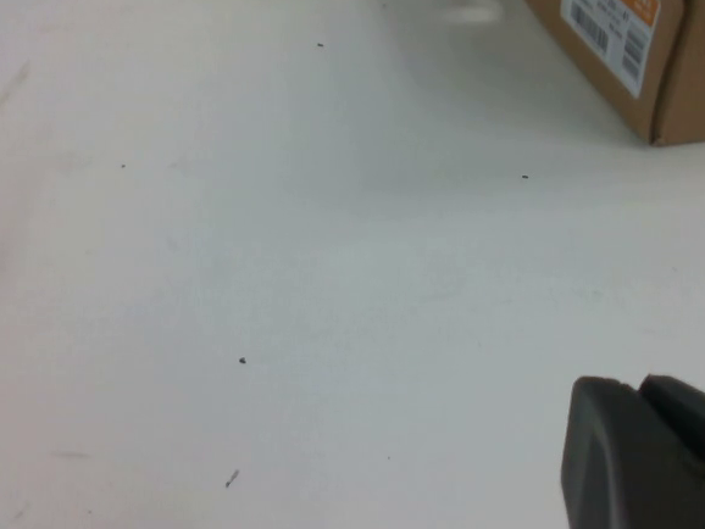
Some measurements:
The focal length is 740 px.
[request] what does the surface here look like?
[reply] it's a plain, pale surface with a few dark specks and faint smudges.
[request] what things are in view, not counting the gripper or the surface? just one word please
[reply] box
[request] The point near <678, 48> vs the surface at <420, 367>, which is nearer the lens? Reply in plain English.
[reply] Comparing the point near <678, 48> with the surface at <420, 367>, the nearer to the camera is the surface at <420, 367>.
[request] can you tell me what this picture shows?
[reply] a mostly bare whitish surface with the corner of a brown cardboard box at the top right and part of a dark gripper at the bottom right.
